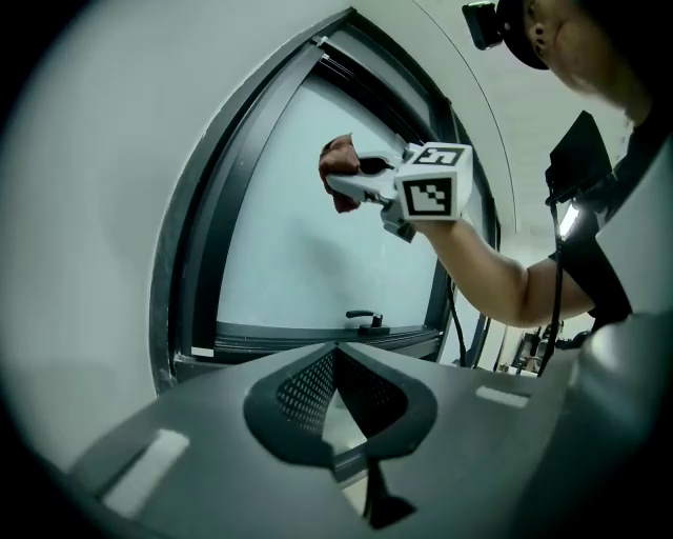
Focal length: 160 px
please estimate depth for the cloth seen at (340, 167)
[millimeters] No need to be exact. Digits only.
Answer: 209
I want to know how far pixel (260, 336) is from the camera. [millimeters] No need to be exact. Digits only.
Answer: 271
What distance is pixel (258, 277) from the camera at in millimeters? No need to be exact. Digits only.
Answer: 310
Range to pixel (367, 197) in millimeters? No need to be exact. Digits only.
Answer: 214
In the actual world, pixel (367, 197) is how far from the cloth seen at (340, 167) in millimeters? No need to be exact. Digits only.
Answer: 59
